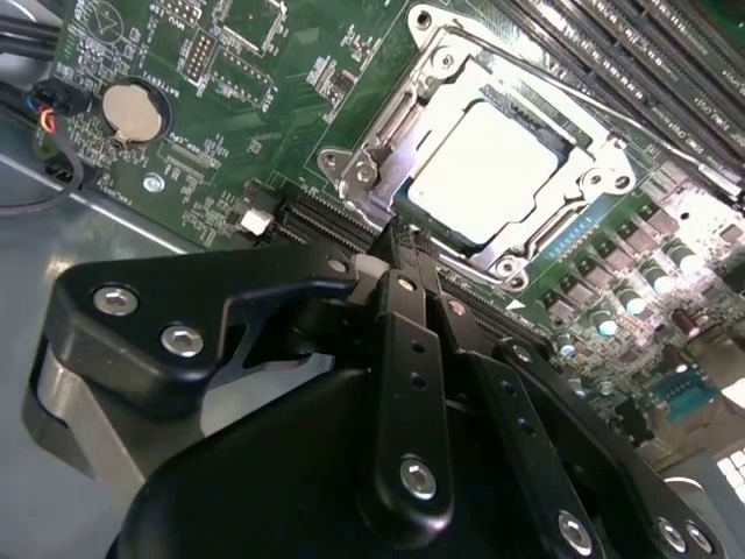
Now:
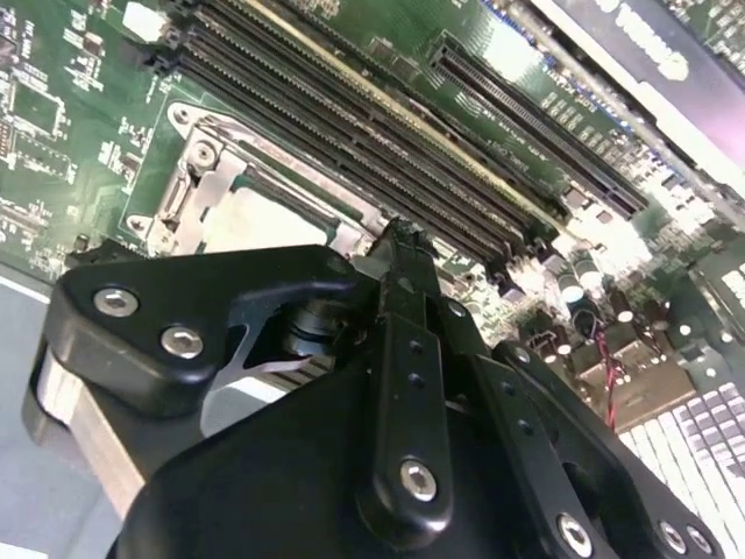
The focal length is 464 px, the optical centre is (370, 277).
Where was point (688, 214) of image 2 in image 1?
out of view
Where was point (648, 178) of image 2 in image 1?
out of view
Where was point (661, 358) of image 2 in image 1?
out of view
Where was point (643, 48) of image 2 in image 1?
out of view
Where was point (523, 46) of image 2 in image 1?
out of view
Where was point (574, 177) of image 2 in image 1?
out of view
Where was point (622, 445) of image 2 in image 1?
on the gripper
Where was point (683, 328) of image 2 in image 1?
out of view
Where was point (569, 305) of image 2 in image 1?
out of view
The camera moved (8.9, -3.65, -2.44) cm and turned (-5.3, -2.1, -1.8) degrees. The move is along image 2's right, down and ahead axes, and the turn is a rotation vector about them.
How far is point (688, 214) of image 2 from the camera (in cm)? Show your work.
Match in image 1: out of view, so can't triangulate
Depth ≈ 16.7 cm
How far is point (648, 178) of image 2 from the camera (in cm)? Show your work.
Match in image 1: out of view, so can't triangulate
Depth ≈ 15.9 cm
